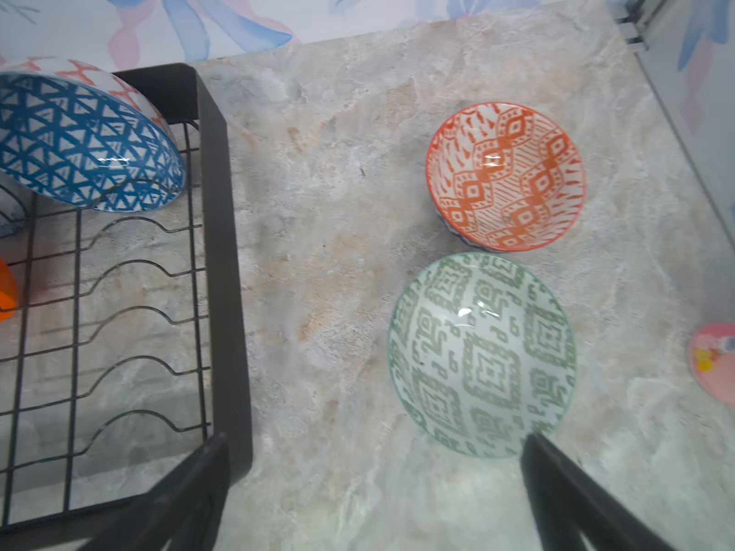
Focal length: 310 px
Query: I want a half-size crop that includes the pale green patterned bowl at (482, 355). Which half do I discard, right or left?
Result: left
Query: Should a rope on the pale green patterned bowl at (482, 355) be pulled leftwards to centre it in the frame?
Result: yes
